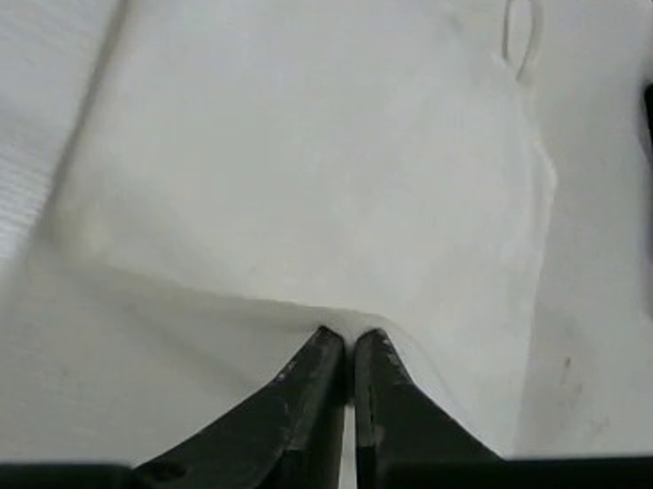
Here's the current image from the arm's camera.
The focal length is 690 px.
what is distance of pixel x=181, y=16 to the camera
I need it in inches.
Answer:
10.6 in
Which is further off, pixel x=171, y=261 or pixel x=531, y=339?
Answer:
pixel x=531, y=339
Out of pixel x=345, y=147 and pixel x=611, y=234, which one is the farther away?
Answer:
pixel x=611, y=234
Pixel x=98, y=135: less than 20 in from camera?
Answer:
yes
